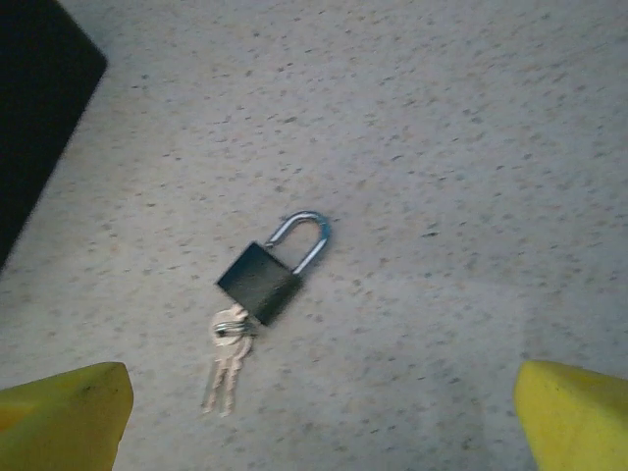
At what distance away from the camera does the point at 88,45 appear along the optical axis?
0.799ft

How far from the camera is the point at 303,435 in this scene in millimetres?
164

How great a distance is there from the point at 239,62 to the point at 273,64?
0.88 inches

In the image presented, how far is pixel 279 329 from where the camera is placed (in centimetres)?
18.1

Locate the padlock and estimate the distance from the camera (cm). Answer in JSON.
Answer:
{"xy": [260, 281], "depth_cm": 17.7}

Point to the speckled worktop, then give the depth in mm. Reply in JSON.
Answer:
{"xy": [471, 147], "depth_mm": 198}

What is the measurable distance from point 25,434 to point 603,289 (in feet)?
0.663

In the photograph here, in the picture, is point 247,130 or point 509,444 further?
point 247,130

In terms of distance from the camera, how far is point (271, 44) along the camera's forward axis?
0.798 feet

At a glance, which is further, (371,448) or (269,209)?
(269,209)

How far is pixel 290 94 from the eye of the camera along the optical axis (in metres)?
0.227

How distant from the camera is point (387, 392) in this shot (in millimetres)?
165

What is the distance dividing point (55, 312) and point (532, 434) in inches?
8.67

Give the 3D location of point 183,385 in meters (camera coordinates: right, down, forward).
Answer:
(-0.062, 0.068, 0.179)

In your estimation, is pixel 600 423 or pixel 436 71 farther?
pixel 436 71

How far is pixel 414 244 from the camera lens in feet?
0.607

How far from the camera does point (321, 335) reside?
0.582 feet

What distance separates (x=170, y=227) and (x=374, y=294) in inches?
4.53

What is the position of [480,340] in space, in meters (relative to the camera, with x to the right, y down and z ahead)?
(0.072, 0.044, 0.166)
